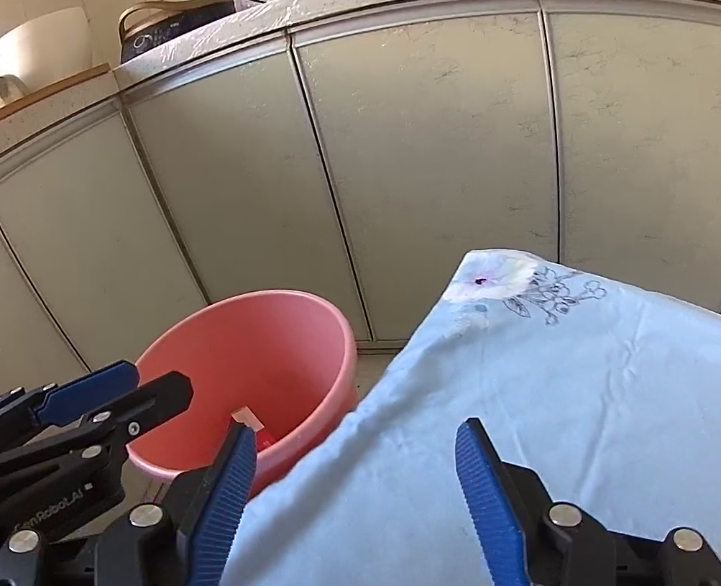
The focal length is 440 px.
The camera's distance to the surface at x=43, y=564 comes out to 53 mm.
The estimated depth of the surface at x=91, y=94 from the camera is 645 mm.
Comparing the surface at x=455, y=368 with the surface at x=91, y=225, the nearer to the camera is the surface at x=455, y=368.
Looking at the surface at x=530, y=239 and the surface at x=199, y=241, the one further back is the surface at x=199, y=241.
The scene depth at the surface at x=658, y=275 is 718 mm.
